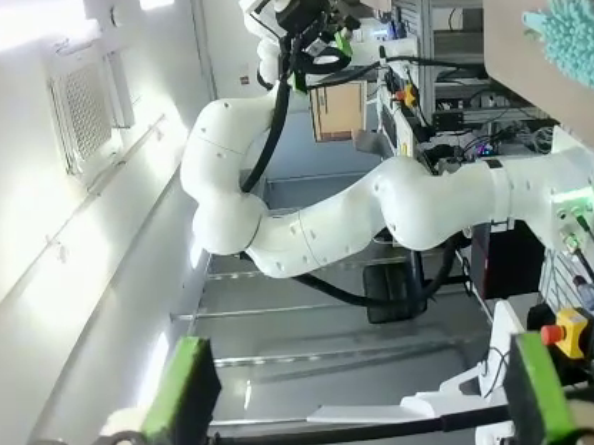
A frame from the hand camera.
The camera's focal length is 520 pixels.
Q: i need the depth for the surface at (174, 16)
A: approximately 5.5 meters
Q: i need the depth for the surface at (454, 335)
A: approximately 5.0 meters
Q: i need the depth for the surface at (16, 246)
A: approximately 3.1 meters
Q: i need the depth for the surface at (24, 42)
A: approximately 3.1 meters
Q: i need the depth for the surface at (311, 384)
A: approximately 4.9 meters
